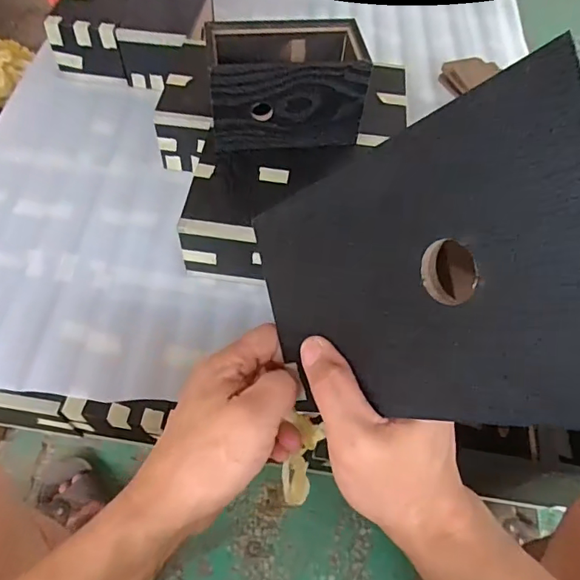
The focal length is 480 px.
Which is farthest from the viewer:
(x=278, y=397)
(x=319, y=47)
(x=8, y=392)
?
(x=319, y=47)

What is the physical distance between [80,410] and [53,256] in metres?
0.261

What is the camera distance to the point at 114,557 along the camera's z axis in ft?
0.832

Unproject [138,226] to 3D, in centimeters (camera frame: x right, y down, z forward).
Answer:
(-24.5, -10.2, 78.1)

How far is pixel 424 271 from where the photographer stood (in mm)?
218

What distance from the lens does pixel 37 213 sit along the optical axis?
79.6cm

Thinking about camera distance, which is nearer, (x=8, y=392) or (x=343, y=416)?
(x=343, y=416)

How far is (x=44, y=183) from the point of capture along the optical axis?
82.4cm

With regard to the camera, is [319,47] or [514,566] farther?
[319,47]

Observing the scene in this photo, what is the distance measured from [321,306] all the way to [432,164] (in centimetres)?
10.8

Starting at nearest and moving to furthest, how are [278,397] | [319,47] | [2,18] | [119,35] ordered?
[278,397] → [319,47] → [119,35] → [2,18]

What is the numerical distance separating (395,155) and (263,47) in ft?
1.875

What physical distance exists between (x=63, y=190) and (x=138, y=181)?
0.404 ft

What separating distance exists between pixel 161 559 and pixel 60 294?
0.533m

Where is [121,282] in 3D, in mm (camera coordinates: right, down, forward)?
(-249, -11, 717)

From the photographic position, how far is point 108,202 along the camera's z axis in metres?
0.811

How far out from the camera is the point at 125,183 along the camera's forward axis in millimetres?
844

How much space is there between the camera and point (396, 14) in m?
1.232

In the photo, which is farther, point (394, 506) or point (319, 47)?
point (319, 47)

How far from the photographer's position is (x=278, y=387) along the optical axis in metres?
0.284

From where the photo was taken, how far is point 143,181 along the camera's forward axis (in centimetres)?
85.0

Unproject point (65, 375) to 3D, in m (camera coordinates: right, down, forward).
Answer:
(-0.298, 0.114, 0.643)

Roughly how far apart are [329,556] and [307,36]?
805 millimetres
